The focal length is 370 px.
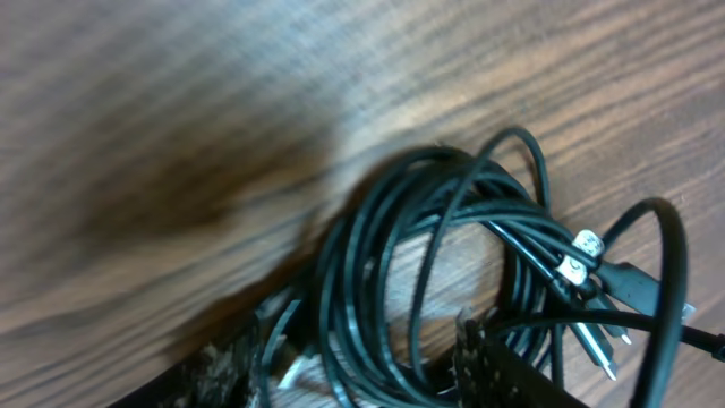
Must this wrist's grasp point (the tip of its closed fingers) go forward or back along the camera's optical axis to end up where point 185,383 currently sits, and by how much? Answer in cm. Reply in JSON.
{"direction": "back", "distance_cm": 3.6}

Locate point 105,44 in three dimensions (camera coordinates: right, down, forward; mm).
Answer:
(-73, -45, 103)

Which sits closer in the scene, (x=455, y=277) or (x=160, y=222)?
(x=160, y=222)

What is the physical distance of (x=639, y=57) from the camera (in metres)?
0.146

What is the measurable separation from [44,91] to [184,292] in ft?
0.234

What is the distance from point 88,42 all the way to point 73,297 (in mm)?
78

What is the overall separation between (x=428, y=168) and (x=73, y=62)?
0.366ft

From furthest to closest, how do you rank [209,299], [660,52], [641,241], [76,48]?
[641,241] > [660,52] > [209,299] > [76,48]

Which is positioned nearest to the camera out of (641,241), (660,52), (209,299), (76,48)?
(76,48)

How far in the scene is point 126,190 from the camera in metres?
0.112

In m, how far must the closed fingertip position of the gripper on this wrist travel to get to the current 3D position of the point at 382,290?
0.026

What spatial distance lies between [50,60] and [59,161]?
1.10 inches

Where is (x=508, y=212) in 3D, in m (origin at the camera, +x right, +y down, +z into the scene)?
(0.051, 0.003, 0.130)

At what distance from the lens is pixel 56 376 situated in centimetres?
12.0

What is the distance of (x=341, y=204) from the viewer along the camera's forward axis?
0.427 ft

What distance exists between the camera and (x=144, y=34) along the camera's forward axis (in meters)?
0.104

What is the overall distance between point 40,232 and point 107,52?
5.7 cm

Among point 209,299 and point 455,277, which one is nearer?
point 209,299

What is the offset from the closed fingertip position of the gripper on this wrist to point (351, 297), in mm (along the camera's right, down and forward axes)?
(-3, -3, 25)

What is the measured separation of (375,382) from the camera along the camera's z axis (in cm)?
13.0

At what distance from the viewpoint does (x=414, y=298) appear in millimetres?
126

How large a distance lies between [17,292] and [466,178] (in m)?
0.145

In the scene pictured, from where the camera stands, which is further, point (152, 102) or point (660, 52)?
point (660, 52)

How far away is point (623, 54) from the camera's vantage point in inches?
5.66

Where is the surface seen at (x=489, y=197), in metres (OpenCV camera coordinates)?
(0.047, -0.003, 0.136)

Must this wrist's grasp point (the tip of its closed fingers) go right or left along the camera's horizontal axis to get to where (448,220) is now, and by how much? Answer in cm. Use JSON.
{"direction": "right", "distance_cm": 2.8}

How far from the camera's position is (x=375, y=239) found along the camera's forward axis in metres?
0.122
